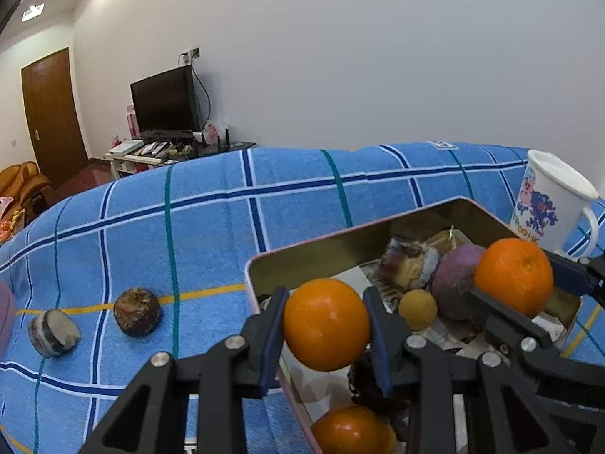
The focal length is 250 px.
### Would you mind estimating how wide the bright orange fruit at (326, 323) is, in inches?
roughly 1.4 inches

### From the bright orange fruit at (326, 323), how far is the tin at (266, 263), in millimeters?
roughly 74 millimeters

